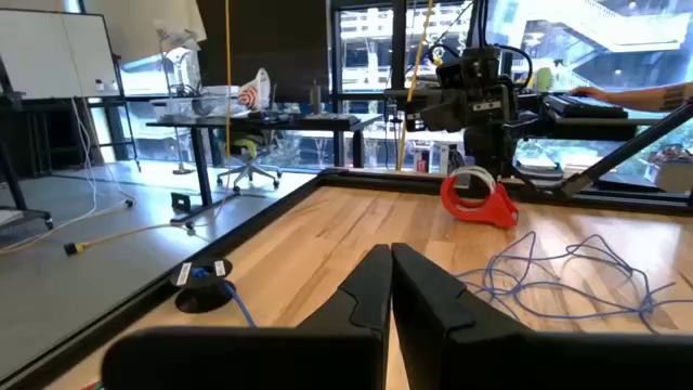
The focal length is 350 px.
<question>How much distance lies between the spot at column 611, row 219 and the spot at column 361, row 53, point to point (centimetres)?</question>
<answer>259.9</answer>
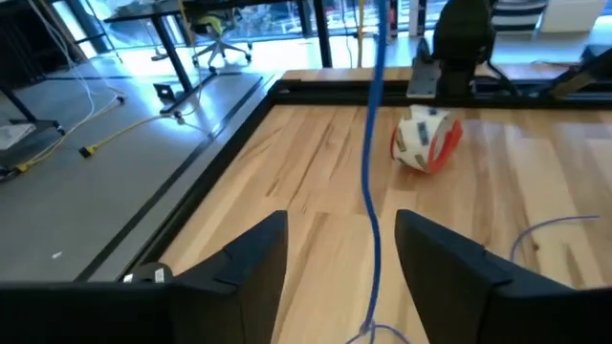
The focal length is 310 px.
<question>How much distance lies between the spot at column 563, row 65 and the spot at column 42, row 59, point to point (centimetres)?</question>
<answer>478.8</answer>
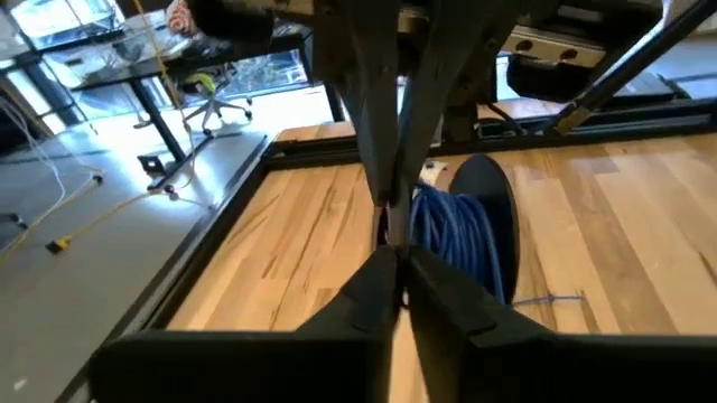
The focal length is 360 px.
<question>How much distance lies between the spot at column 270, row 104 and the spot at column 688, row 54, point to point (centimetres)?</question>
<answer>318.3</answer>
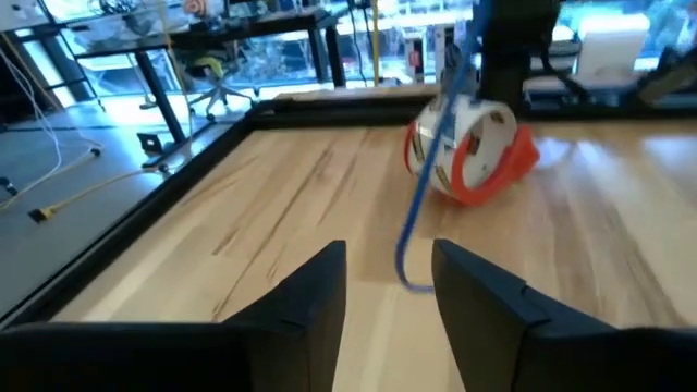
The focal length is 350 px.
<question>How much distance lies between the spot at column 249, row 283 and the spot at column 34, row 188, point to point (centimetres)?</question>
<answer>303.3</answer>
